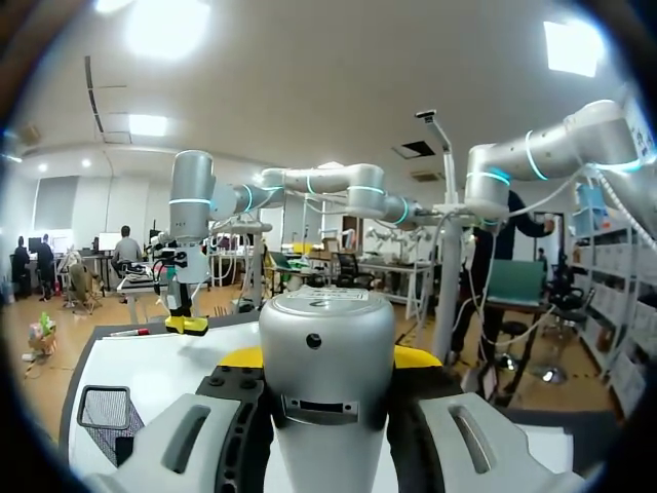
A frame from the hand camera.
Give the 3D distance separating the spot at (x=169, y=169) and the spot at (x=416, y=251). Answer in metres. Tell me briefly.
Best guess: 5.01 metres.
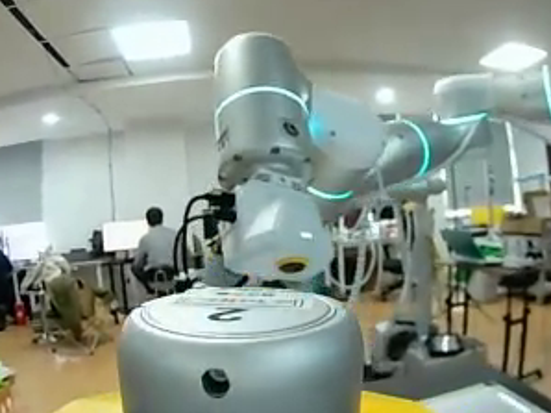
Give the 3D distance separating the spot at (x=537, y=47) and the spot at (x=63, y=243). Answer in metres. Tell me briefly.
Best guess: 6.00 metres.
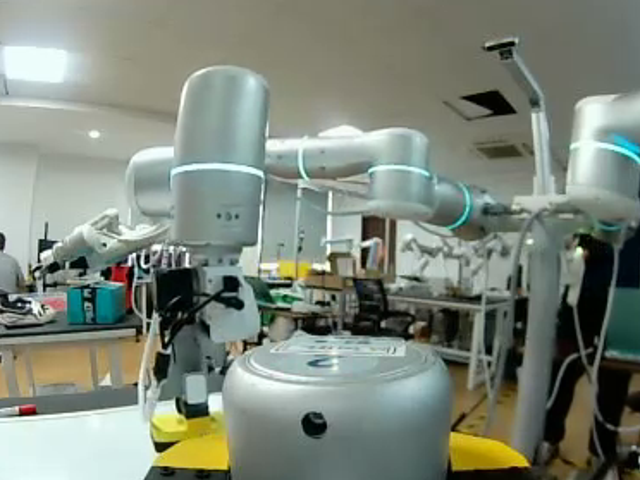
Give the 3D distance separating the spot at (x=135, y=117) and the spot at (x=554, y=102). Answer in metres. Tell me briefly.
Best guess: 4.14 metres.
